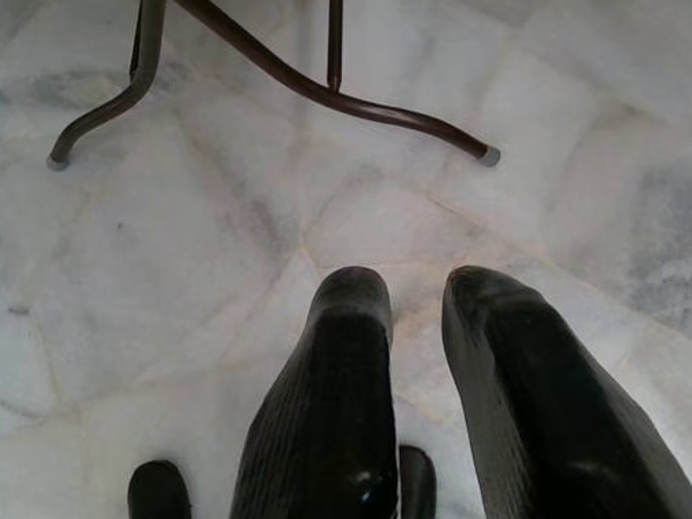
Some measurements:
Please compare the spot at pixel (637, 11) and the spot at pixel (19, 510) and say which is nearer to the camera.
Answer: the spot at pixel (19, 510)
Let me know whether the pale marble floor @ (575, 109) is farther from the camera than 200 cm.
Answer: no
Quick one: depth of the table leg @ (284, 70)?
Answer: about 61.0 cm
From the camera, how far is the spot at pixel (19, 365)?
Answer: about 76.2 cm
